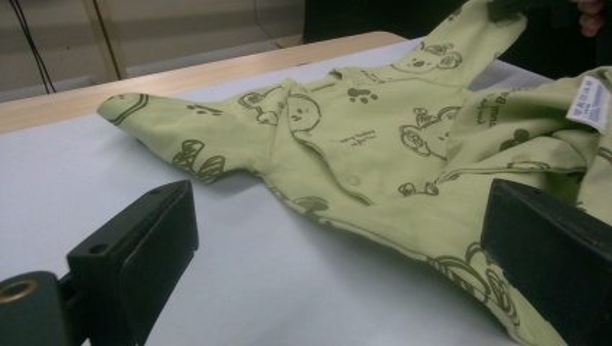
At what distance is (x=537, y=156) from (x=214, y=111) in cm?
22.5

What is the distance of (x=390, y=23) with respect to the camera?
1.22 metres

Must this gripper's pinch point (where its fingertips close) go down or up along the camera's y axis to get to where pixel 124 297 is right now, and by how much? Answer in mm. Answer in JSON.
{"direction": "down", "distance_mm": 17}

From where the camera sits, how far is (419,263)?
0.18m

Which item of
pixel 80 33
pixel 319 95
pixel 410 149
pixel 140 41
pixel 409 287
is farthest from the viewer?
pixel 140 41

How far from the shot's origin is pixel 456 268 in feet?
0.46

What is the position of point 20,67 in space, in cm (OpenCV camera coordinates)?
(-92.8, -34.2, 101.1)

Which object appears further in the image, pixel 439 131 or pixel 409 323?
pixel 439 131

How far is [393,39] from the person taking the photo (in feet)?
1.83

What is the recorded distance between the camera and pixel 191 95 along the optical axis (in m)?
0.30

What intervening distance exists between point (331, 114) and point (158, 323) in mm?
213

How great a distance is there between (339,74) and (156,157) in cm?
21.7

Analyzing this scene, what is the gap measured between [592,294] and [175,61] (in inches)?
60.54

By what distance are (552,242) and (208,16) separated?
1.51 m

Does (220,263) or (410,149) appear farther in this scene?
(410,149)

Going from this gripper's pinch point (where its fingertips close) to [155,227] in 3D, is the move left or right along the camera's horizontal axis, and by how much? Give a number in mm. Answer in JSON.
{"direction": "left", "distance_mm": 45}

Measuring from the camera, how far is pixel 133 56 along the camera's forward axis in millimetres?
1247

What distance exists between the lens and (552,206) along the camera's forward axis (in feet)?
0.24

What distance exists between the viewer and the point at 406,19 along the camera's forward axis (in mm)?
1148

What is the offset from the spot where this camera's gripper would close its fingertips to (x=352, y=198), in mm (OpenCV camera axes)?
(22, 10, 99)

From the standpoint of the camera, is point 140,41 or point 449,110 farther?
point 140,41

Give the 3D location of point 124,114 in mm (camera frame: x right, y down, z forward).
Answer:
(-128, -41, 219)

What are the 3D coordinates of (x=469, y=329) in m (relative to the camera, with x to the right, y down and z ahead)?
(0.082, 0.079, 0.156)

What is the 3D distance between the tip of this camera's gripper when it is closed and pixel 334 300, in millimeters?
77

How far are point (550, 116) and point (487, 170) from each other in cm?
6.0

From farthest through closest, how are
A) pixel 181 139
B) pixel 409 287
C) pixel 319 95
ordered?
pixel 319 95 > pixel 181 139 > pixel 409 287

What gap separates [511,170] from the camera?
17.2cm
